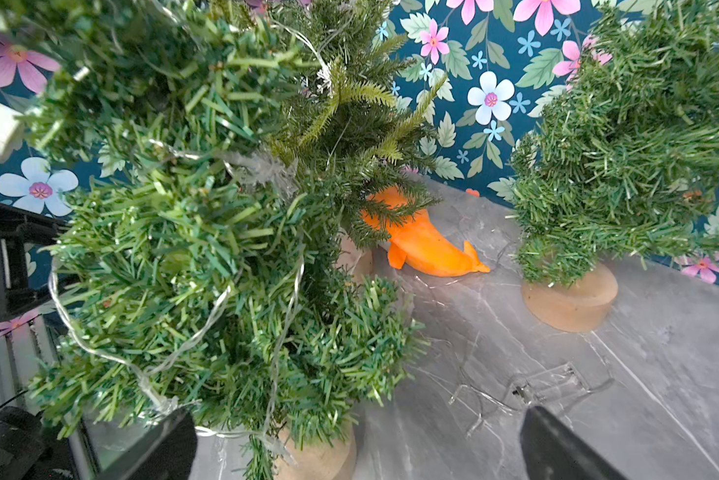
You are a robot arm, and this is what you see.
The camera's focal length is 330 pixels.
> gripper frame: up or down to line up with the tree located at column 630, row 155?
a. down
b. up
b. up
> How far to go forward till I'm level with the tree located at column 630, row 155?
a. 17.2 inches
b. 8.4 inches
b. 8.4 inches
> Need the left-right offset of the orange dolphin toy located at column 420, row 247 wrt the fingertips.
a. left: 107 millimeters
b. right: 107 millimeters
b. right: 107 millimeters
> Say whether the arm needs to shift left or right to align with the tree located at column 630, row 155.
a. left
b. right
b. right
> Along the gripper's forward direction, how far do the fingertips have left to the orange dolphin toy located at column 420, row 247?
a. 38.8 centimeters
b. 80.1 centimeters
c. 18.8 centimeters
a. 38.8 centimeters
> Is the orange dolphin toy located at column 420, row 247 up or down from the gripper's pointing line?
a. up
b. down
b. down
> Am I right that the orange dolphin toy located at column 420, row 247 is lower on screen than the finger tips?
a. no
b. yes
a. no
